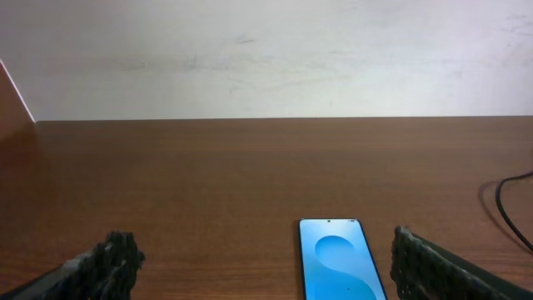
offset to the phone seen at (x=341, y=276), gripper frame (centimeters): 7.4 to the right / 15.6 down / 11.3 forward
